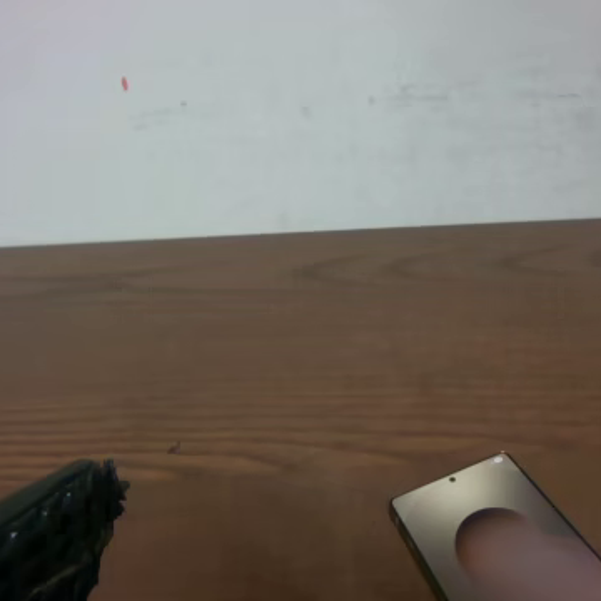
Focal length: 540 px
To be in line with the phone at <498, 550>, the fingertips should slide 0.06 meters to the right.
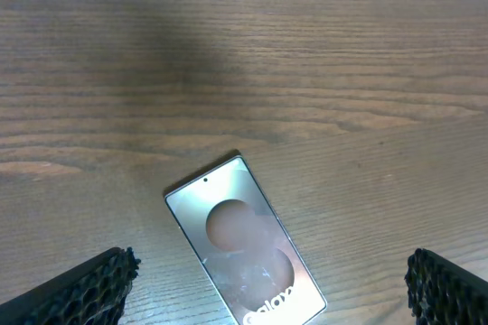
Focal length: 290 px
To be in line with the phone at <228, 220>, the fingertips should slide 0.04 meters to the left.
